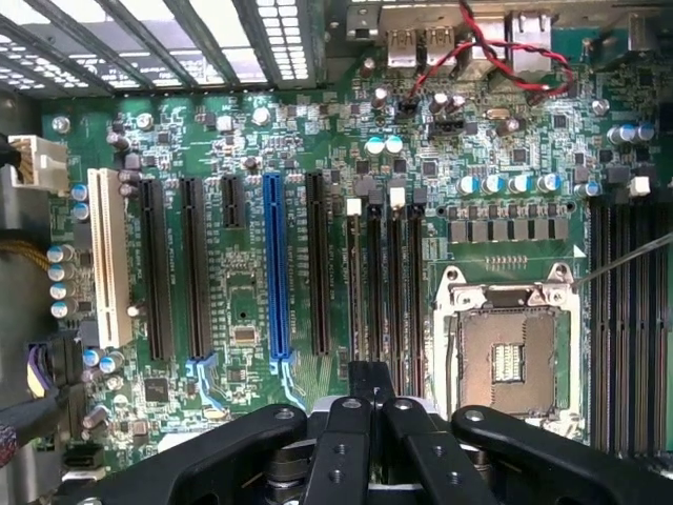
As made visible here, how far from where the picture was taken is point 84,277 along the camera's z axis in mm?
209

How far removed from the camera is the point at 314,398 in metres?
0.215

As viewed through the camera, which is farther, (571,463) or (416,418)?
(416,418)

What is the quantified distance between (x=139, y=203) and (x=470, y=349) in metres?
0.181

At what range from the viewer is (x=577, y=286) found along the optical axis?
212 mm

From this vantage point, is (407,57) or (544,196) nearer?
(407,57)

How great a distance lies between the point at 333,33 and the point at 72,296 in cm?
18.2

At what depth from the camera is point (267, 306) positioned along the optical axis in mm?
212

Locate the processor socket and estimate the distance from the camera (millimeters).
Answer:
(507, 357), 213 millimeters

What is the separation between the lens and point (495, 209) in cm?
20.9

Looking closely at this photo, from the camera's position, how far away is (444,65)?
0.624 ft

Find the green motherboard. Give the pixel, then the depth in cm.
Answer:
[242,285], 21.2 cm

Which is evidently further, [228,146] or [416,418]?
[228,146]

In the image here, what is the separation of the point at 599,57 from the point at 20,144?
0.274 m

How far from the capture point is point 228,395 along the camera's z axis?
0.707 ft

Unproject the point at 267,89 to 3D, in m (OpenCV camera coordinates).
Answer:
(-0.034, -0.084, 0.208)

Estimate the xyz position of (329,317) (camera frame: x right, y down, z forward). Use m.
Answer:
(-0.003, 0.030, 0.211)

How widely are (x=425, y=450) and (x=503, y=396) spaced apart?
0.148 meters

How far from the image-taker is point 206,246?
21.0cm
